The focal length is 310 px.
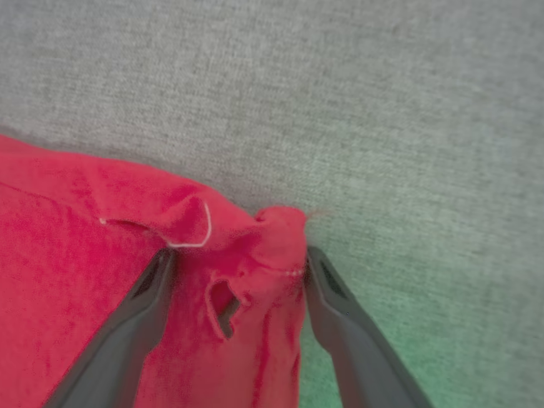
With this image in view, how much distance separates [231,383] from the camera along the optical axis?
3.61 inches

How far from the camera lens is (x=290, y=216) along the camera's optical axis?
3.79 inches

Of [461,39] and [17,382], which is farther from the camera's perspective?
[461,39]

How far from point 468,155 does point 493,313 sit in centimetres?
5.0

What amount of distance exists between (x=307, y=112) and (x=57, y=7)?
10.3 centimetres

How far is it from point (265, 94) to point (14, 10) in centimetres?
10.5

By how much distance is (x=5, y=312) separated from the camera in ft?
0.294

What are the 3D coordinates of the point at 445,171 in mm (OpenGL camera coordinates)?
(55, 11, -106)

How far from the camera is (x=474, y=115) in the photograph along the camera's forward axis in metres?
0.109

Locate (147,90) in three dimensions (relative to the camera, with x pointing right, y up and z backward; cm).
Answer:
(-4.4, 4.0, -10.3)

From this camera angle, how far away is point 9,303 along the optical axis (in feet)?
0.295

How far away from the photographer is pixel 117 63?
104mm

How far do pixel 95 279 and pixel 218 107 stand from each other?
0.069m

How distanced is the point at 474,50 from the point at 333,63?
0.048 m

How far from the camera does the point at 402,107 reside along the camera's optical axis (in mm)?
107

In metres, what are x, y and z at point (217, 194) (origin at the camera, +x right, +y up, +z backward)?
(-0.016, 0.003, -0.091)

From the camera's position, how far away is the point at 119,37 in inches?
4.13

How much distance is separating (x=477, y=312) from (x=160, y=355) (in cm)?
9.9

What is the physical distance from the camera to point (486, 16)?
0.113m
